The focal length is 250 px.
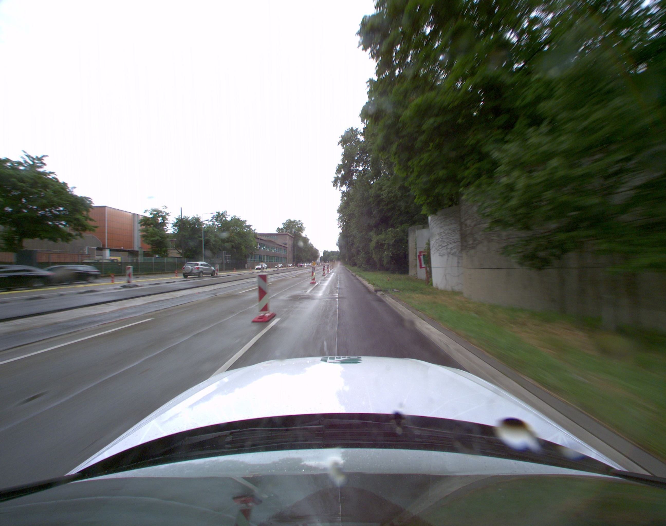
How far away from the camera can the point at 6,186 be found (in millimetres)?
20275

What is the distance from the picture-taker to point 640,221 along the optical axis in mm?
4600

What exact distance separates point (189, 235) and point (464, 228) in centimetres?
4692

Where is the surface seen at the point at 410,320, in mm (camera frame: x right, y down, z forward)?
(1913, 1537, 6523)

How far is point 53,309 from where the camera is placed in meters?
8.04

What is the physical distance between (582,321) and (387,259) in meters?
19.3

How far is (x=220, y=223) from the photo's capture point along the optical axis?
61587 millimetres

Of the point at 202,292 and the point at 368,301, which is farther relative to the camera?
the point at 202,292

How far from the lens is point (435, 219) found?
1362 centimetres

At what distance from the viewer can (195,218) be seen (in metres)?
44.8

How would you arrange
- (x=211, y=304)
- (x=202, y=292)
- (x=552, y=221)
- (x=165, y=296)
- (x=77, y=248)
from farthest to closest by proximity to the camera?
1. (x=77, y=248)
2. (x=202, y=292)
3. (x=165, y=296)
4. (x=211, y=304)
5. (x=552, y=221)

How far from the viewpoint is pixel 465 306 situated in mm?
7892

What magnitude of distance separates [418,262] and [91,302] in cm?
2001

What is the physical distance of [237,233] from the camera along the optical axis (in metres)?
63.1

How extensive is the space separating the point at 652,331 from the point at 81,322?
13438 mm

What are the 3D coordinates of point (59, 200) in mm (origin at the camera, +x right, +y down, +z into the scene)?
(-23847, -5124, 21397)

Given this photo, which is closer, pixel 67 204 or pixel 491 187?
pixel 491 187

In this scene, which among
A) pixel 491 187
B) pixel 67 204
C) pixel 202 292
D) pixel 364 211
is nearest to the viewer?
pixel 491 187

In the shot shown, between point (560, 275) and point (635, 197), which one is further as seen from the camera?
point (560, 275)

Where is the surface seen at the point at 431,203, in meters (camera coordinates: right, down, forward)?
(4.68, -2.88, 12.41)

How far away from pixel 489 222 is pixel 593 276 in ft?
11.1

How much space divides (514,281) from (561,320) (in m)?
2.11

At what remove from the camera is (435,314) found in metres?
6.39
